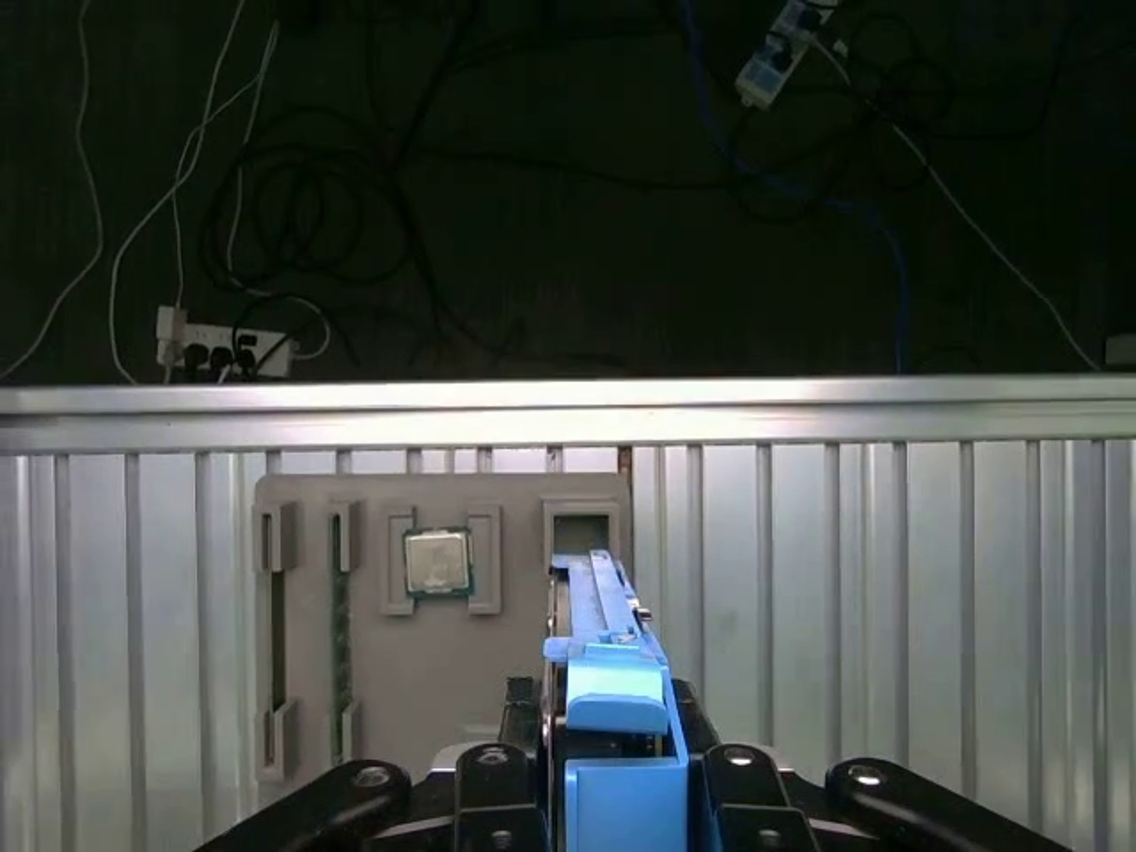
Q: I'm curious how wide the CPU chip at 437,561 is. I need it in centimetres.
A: 3.4 centimetres
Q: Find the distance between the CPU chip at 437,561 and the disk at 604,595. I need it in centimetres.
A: 20.3 centimetres
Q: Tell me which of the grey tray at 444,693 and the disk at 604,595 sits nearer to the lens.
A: the disk
